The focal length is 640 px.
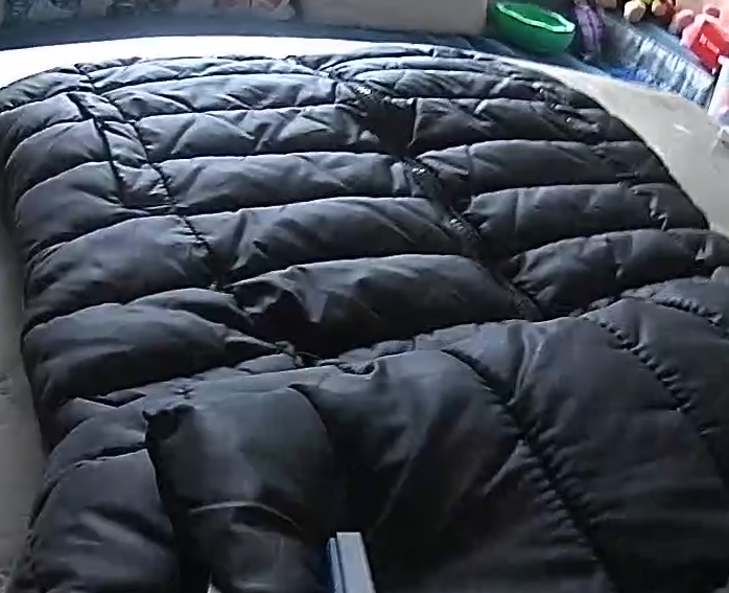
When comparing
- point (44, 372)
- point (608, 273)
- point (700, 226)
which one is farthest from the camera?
point (700, 226)

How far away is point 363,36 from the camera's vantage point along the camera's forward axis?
158.1 centimetres

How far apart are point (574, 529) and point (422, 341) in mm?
87

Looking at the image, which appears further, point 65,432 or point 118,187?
point 118,187

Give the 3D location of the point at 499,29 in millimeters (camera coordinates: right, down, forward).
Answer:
(420, -807, 1798)

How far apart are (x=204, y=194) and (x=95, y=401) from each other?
0.363ft

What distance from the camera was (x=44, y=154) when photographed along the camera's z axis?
257 mm

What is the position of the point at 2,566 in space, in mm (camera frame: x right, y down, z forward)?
(-104, 77, 153)

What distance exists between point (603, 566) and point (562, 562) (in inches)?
0.52

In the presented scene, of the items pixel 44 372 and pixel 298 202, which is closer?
pixel 44 372

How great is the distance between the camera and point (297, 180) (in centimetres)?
28.0

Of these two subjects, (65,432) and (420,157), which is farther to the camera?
(420,157)

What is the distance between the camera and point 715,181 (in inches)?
21.13

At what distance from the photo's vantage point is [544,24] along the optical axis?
1.744 m

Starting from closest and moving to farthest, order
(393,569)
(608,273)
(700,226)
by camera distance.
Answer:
(393,569) → (608,273) → (700,226)

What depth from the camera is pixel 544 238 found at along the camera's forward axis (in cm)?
31.0

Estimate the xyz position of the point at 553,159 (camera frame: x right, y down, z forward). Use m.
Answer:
(0.112, -0.082, 0.365)

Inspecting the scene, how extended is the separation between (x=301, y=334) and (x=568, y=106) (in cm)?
32.4

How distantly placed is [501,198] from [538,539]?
20.4 centimetres

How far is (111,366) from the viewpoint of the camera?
0.183 m

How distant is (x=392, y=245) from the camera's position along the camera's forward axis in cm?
26.4

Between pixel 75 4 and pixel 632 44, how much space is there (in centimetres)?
165.1

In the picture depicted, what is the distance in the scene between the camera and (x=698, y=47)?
1684 mm
